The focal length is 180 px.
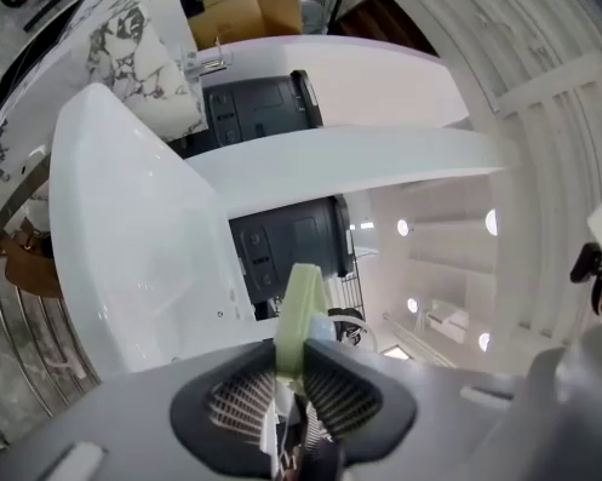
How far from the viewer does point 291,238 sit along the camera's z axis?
2.930ft

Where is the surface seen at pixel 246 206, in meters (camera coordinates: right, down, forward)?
(-0.181, -0.116, 0.593)

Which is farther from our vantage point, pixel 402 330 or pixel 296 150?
pixel 402 330

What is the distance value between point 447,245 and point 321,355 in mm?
6033

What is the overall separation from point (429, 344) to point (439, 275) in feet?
6.677

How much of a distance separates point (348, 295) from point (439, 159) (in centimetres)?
561.0

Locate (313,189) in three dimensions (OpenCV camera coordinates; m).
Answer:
(0.041, -0.170, 0.603)

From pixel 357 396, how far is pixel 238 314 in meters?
0.483

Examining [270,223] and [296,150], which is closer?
[296,150]

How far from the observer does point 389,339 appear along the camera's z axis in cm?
539.6

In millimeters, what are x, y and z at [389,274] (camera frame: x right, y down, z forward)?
(2967, 1098, 5802)

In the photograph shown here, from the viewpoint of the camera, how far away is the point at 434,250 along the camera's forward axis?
490.1cm

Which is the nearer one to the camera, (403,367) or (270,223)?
(403,367)

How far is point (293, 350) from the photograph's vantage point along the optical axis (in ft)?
0.313

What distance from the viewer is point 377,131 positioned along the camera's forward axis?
2.017 feet

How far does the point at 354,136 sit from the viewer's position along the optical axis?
60.1cm

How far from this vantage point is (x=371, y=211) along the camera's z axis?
18.292 feet

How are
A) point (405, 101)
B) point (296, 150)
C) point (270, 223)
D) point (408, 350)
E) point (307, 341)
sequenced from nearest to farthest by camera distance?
point (307, 341) < point (296, 150) < point (270, 223) < point (405, 101) < point (408, 350)

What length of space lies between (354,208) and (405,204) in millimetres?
1751

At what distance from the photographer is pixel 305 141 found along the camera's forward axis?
1.887ft

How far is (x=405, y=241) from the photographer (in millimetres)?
5707

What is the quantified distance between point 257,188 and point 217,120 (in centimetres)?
58.1

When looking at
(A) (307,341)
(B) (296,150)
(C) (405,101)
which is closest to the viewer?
(A) (307,341)
